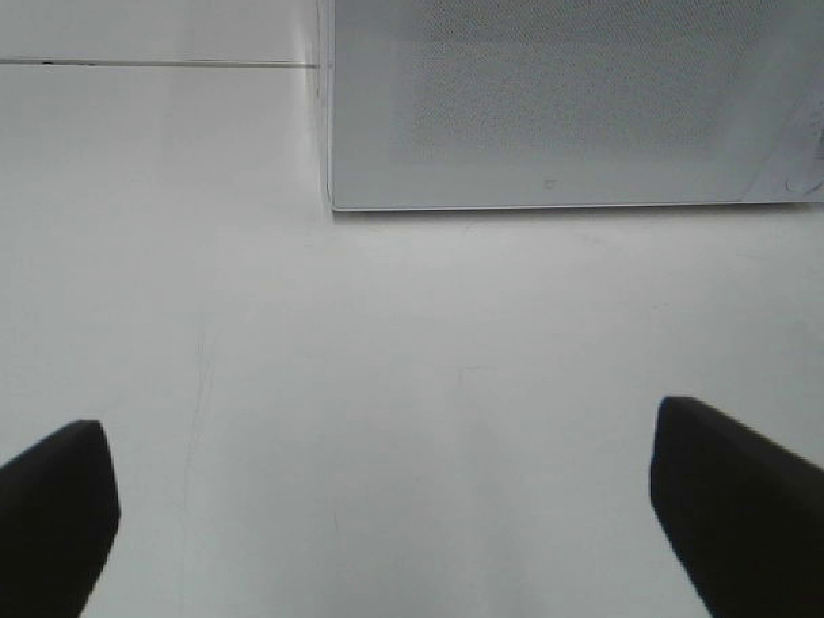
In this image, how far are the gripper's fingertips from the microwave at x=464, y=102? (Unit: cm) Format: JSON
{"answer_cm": 39.5}
